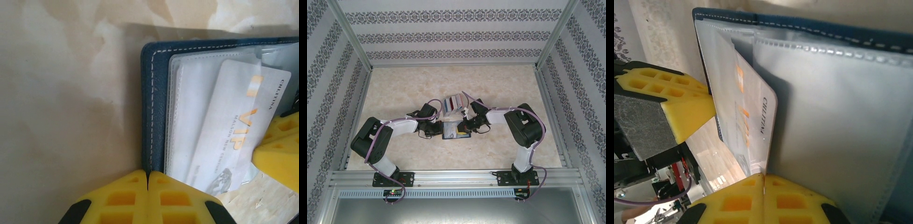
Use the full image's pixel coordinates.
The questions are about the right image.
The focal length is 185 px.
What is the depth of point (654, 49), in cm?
35.4
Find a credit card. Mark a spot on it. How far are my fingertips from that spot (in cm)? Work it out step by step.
Where the fingertips would meet: pixel (764, 183), depth ≈ 9.3 cm
Credit card: pixel (746, 119), depth ≈ 8.8 cm
Forward = object depth − fingertip depth = 8.8 − 9.3 = -0.5 cm
Right of the fingertips ≈ -0.9 cm
Down from the fingertips ≈ -3.3 cm
Straight-line distance = √(forward² + right² + down²) = √((-0.5)² + (-0.9)² + (-3.3)²) = 3.5 cm
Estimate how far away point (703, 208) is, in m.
0.061
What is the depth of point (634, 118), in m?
0.115
